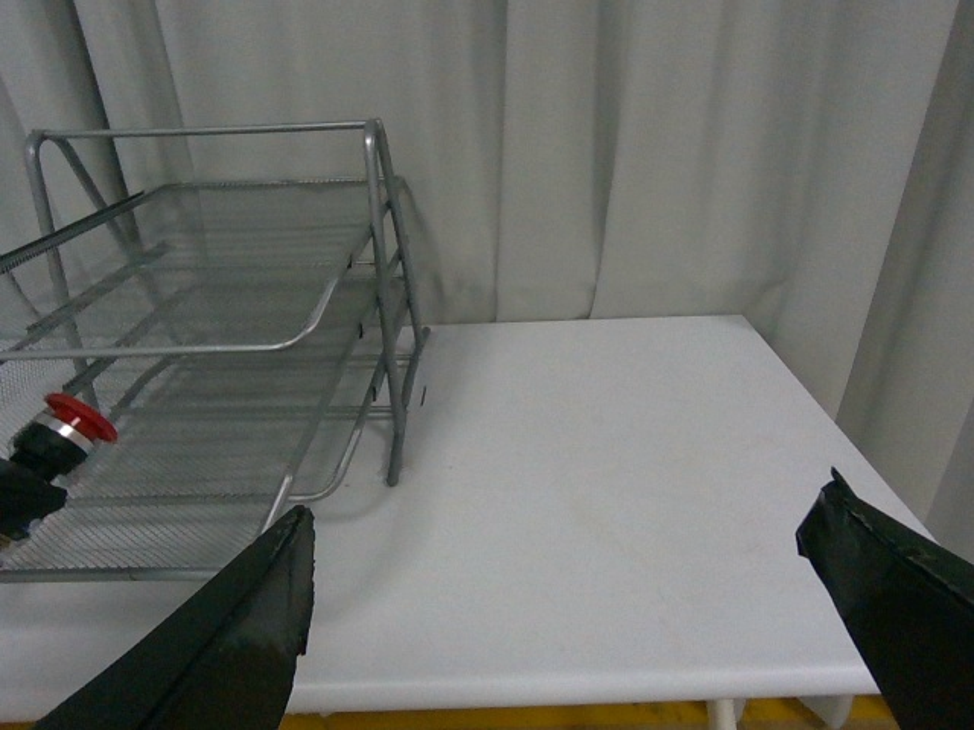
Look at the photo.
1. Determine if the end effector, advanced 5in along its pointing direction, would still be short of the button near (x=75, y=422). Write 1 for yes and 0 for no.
1
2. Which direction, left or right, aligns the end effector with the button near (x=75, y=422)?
left
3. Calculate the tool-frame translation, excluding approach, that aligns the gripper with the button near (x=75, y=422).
9.7in left; 5.1in down
